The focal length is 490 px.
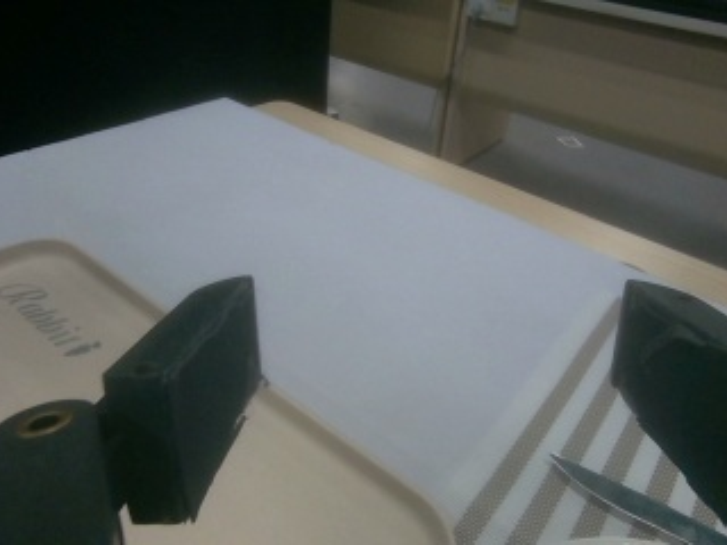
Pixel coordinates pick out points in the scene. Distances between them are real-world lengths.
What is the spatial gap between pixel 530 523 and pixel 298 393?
0.144m

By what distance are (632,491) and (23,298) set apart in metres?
0.397

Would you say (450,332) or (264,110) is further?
(264,110)

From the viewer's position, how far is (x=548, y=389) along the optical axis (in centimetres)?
30.6

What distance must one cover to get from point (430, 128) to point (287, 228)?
1588mm

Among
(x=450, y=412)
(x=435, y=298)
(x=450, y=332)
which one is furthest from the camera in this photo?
(x=435, y=298)

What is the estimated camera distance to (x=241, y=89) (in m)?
1.192

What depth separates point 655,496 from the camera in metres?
0.251

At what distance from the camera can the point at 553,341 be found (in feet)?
1.114

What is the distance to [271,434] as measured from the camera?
26.9 cm

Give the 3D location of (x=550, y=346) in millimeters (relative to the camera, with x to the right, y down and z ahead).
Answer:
(131, 51, 337)

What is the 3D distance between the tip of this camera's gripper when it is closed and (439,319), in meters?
0.247

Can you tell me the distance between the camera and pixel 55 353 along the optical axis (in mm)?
308

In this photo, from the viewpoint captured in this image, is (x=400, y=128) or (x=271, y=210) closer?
(x=271, y=210)

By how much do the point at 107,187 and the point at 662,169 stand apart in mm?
2491

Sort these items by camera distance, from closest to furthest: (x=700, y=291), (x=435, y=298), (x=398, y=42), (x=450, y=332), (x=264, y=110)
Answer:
(x=450, y=332)
(x=435, y=298)
(x=700, y=291)
(x=264, y=110)
(x=398, y=42)

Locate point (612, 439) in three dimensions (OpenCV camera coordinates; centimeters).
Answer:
(14.5, 9.7, 27.9)

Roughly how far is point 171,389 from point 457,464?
9.02 inches

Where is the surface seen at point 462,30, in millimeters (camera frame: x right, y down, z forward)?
(335, -818, 1647)

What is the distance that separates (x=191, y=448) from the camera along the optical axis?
0.071m

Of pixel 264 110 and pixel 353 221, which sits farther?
pixel 264 110

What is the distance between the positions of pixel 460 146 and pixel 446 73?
34.8 cm

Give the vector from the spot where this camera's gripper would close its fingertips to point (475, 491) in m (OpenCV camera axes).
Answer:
(0.043, 0.104, 0.138)

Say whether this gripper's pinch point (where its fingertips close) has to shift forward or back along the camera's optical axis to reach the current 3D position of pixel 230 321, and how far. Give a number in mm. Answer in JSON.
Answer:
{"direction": "back", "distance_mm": 29}

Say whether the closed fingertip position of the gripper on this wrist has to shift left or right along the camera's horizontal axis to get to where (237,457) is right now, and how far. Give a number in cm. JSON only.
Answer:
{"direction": "left", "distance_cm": 8.0}

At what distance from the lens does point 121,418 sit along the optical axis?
0.066 m

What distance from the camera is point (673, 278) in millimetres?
419
